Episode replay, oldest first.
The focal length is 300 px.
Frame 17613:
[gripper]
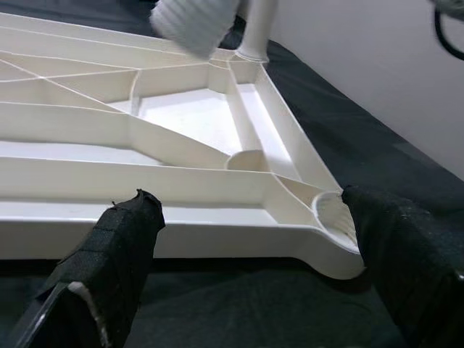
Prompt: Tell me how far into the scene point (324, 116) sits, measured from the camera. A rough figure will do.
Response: Roughly 42 centimeters

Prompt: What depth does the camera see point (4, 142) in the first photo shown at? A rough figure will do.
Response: Roughly 23 centimeters

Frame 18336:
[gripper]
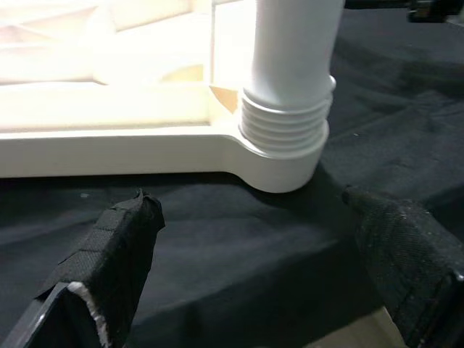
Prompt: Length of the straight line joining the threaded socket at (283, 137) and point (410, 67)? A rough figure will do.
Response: Roughly 18 centimeters

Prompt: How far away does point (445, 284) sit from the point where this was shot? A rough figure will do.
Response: Roughly 6 centimeters

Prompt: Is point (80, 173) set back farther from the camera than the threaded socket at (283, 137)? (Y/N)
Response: Y

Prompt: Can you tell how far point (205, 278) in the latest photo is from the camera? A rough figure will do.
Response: Roughly 15 centimeters

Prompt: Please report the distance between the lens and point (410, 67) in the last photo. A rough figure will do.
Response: Roughly 26 centimeters

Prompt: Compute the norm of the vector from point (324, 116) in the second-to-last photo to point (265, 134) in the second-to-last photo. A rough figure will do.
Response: Roughly 14 centimeters

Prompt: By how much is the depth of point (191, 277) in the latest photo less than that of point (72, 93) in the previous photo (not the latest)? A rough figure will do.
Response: 11 centimeters

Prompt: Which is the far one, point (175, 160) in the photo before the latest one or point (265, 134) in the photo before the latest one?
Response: Point (265, 134) in the photo before the latest one

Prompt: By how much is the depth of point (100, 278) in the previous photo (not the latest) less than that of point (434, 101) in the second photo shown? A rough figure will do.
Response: 17 centimeters

